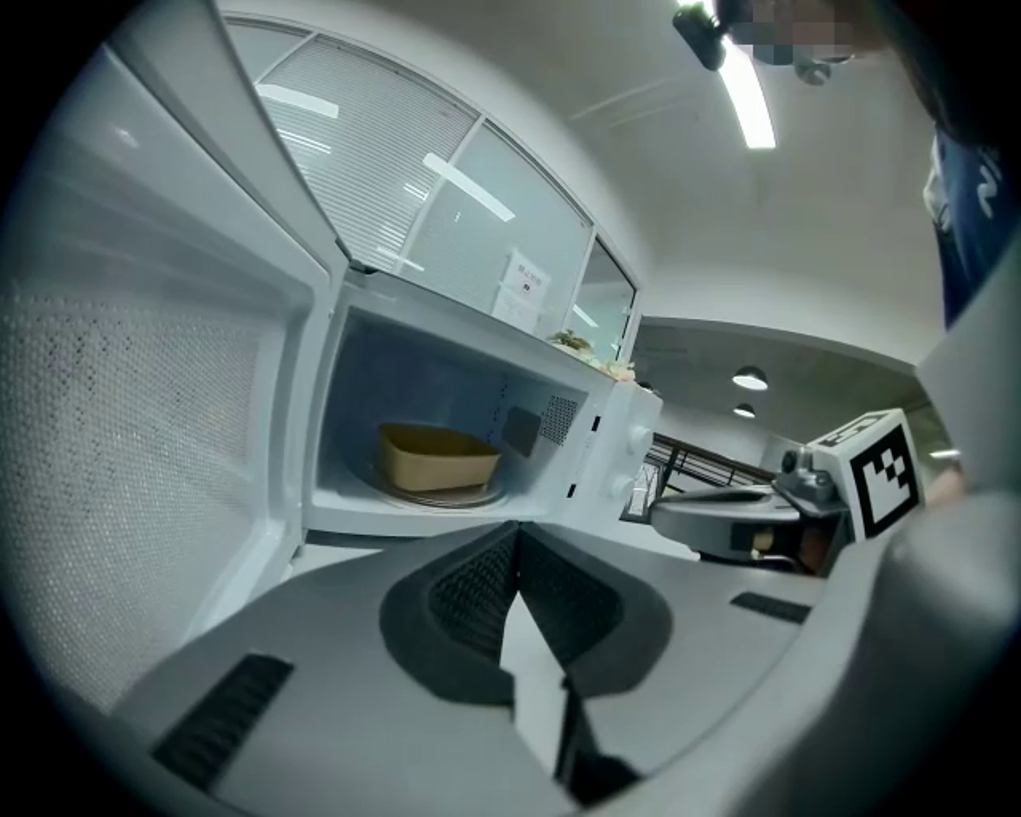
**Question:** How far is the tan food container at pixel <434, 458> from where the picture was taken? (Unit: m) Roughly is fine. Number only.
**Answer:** 0.26

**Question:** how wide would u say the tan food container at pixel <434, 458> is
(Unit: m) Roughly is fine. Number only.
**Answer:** 0.15

